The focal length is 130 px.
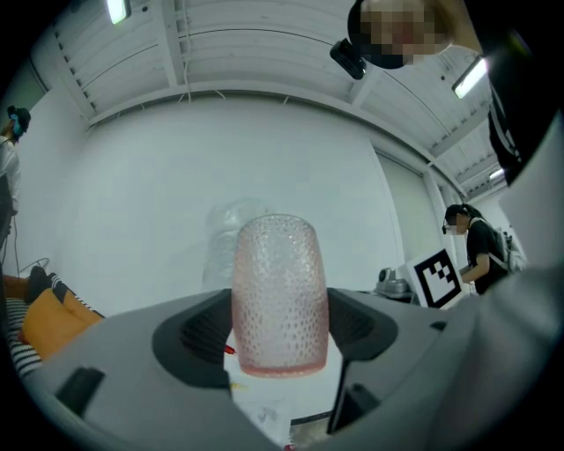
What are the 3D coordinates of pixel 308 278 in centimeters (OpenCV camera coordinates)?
(1.6, 3.2, 7.6)

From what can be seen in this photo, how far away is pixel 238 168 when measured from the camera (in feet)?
2.535

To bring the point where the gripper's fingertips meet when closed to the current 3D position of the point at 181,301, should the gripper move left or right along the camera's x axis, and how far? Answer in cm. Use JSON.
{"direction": "left", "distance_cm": 5.9}

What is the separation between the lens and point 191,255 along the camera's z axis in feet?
1.899

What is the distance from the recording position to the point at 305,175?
33.01 inches

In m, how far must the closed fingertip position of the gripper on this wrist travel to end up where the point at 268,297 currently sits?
0.047

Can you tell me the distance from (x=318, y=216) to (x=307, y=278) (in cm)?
71.7

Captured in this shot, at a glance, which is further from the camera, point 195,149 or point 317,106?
point 317,106

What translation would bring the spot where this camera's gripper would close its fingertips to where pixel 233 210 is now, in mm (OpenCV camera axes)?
(-150, -98, 266)

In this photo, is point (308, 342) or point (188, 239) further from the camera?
point (188, 239)

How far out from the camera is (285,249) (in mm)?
83

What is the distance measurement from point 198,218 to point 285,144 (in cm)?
78.4

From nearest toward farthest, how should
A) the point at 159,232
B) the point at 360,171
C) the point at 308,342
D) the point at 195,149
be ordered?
1. the point at 308,342
2. the point at 159,232
3. the point at 195,149
4. the point at 360,171

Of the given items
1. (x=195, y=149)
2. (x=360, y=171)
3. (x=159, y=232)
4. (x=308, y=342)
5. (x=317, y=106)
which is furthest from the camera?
(x=317, y=106)

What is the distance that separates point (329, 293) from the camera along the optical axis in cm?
8.0

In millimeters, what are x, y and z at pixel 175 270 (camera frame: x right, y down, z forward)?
(-522, 222, 540)

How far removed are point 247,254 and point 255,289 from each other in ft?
0.077

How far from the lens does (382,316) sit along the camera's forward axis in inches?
1.59

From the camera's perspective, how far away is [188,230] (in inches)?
24.08

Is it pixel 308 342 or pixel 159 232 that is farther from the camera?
pixel 159 232

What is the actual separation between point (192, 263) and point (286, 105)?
1629 mm

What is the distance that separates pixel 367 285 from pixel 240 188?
3.124 ft

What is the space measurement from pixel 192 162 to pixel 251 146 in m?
0.417

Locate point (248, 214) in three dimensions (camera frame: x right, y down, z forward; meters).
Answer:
(-0.095, -0.034, 0.382)

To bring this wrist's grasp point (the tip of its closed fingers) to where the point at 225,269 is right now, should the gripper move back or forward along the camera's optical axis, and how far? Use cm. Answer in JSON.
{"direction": "forward", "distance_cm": 21.8}

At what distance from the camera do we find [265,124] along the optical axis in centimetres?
95.1

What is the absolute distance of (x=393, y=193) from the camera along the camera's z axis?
1.222 meters
